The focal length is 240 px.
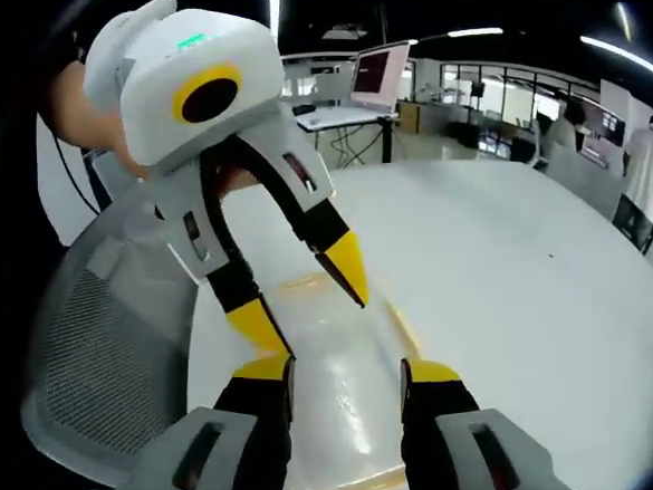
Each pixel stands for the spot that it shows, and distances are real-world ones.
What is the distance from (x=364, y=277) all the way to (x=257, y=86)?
0.117 m

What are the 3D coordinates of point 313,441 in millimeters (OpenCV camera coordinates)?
(-15, 168, 152)

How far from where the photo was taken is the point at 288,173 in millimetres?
124

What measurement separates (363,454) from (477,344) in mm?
167

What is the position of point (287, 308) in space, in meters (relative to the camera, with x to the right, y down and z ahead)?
(-0.048, 0.076, 0.276)

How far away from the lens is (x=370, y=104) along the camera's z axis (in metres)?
0.669

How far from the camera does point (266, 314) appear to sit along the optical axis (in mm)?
120

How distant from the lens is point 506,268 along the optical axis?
28.9cm

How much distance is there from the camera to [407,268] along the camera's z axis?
313 millimetres

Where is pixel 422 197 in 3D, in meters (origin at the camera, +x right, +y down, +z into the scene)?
(0.210, -0.108, 0.485)

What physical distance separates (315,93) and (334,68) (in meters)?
0.796

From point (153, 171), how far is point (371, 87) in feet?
2.569

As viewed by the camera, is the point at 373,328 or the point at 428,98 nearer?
the point at 373,328

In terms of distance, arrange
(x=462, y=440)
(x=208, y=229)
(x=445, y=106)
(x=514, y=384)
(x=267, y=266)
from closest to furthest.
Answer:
1. (x=462, y=440)
2. (x=208, y=229)
3. (x=514, y=384)
4. (x=267, y=266)
5. (x=445, y=106)

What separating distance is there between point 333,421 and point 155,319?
27.3cm

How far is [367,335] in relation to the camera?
237 millimetres

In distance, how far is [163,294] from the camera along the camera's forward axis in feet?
0.992

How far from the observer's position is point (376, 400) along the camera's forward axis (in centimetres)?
17.9

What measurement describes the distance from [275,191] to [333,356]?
172mm

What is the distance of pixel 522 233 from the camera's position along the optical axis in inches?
14.00

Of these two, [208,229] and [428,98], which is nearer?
[208,229]

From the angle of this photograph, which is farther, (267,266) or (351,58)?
(351,58)

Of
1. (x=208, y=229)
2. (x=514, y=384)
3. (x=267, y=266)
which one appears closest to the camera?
(x=208, y=229)
